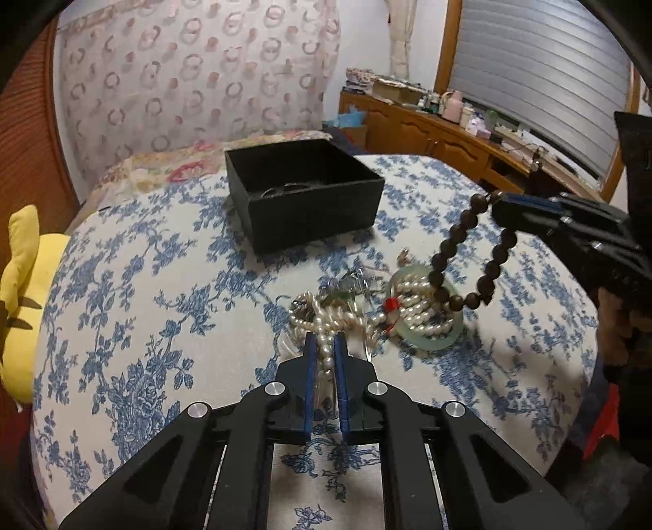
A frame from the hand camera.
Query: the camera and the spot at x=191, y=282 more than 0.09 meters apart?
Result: Yes
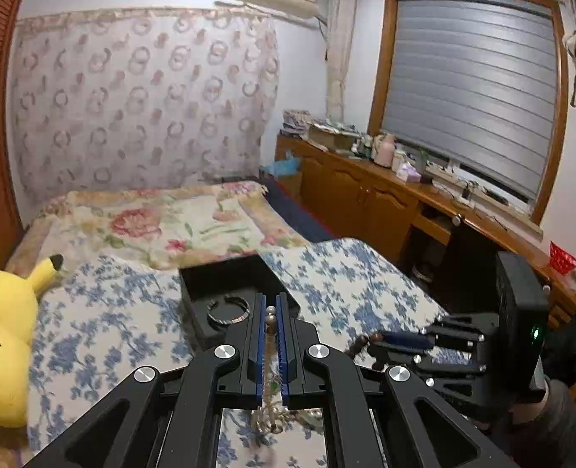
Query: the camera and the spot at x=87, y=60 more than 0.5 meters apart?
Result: Yes
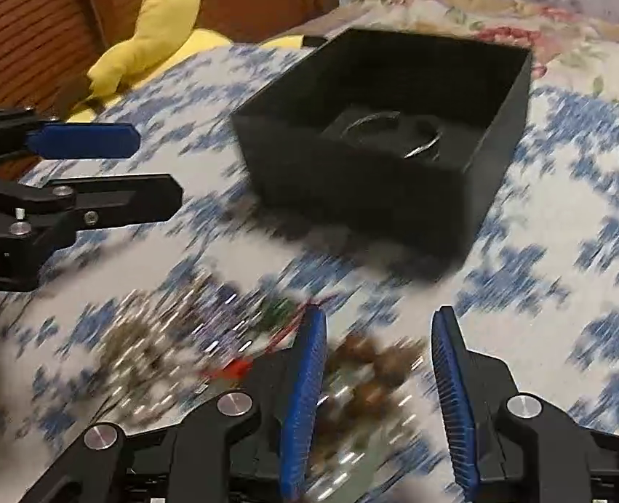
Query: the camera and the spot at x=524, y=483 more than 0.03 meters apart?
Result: Yes
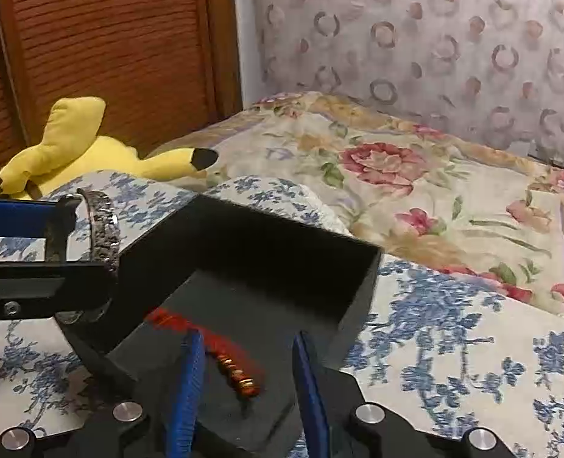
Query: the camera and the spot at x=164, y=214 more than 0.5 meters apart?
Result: No
